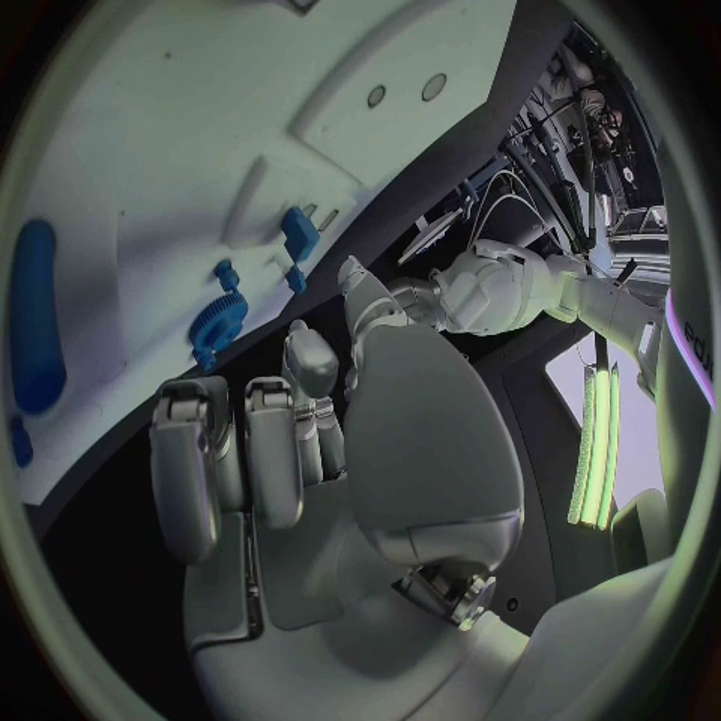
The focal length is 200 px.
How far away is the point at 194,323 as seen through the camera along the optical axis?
13.9cm

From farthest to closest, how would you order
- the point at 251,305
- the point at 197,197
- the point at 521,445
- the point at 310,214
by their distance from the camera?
the point at 521,445, the point at 251,305, the point at 310,214, the point at 197,197

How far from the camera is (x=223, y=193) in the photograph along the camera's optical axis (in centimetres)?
7.4

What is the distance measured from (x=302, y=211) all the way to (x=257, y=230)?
0.120 feet

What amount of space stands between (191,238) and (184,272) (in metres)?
0.023

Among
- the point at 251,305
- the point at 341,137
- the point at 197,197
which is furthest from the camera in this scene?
the point at 251,305

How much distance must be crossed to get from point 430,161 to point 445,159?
0.055m

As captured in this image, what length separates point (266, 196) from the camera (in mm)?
91

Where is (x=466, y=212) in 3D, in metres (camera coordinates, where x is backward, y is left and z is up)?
(-1.030, -0.697, 0.741)

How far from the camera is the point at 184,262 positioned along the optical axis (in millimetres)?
85

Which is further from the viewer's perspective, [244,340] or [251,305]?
[244,340]

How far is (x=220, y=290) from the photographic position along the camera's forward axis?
139 millimetres

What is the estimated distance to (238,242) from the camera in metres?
0.103

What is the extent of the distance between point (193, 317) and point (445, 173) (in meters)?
0.425

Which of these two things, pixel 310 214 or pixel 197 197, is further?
pixel 310 214

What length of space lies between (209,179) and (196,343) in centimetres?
12.4

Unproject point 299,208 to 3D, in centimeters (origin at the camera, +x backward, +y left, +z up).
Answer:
(-12.2, 3.9, 8.4)

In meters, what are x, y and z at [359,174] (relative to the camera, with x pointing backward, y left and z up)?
(-0.136, -0.003, 0.118)

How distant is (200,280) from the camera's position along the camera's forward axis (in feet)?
0.359

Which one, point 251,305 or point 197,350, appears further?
point 251,305

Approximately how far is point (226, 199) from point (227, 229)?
19mm

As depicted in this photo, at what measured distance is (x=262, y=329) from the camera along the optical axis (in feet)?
1.191

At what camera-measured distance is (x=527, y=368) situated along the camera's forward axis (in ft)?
5.968
